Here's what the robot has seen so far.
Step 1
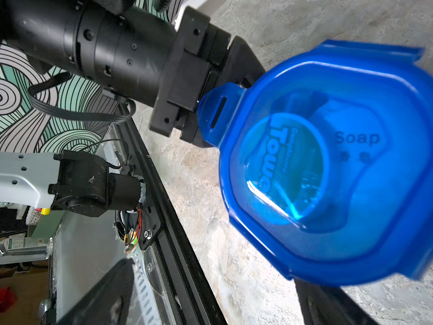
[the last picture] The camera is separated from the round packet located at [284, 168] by 3.5 in.
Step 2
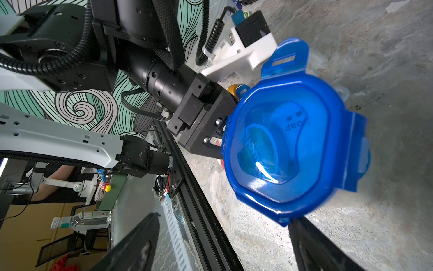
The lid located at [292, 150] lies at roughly 3.6 in from the camera.
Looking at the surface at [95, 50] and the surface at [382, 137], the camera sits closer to the surface at [95, 50].
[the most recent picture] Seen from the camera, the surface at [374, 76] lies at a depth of 7.6 in.
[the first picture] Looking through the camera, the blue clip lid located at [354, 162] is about 3.0 in away.
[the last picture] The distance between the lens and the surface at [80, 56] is 5.5 in.
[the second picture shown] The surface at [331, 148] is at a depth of 3.1 in.
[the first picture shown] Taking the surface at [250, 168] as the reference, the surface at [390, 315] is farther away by 2.8 in.
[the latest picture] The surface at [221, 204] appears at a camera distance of 11.9 in.
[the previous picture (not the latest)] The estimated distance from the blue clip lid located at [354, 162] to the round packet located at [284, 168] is 1.0 in.
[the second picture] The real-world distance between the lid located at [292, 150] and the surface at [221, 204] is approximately 9.6 in.
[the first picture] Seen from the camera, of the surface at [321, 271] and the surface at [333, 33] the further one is the surface at [333, 33].
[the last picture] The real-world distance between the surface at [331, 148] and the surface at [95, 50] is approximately 8.4 in.
